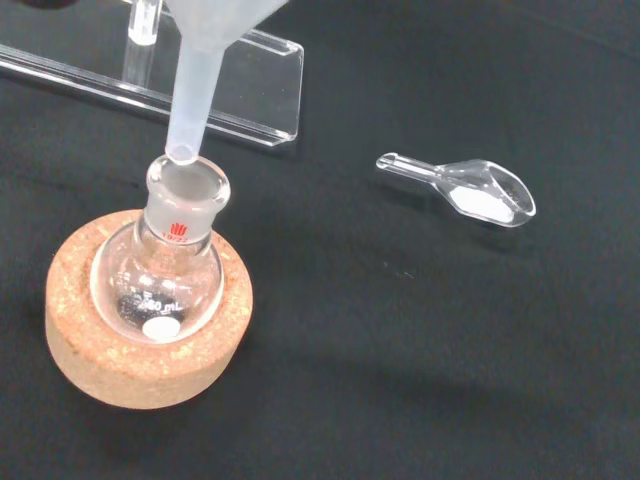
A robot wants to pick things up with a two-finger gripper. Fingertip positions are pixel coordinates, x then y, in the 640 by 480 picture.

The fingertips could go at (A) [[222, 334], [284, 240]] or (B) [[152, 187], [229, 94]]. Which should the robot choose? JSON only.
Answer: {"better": "B", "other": "slips"}

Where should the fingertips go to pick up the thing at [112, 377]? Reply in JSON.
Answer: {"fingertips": [[120, 119], [238, 157]]}

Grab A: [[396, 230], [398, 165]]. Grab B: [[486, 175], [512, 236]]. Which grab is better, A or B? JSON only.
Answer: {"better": "B", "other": "off_balance"}

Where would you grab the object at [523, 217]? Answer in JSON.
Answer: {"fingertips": [[416, 151], [419, 212]]}

